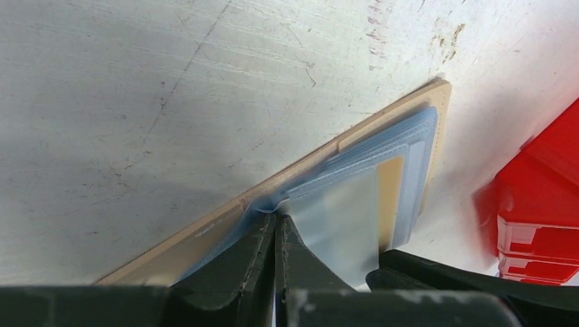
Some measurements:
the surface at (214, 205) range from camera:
13.0 cm
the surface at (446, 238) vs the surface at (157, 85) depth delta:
24.1 cm
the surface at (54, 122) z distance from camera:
8.3 cm
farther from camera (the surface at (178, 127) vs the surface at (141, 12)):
the surface at (178, 127)
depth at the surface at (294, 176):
14.5 cm
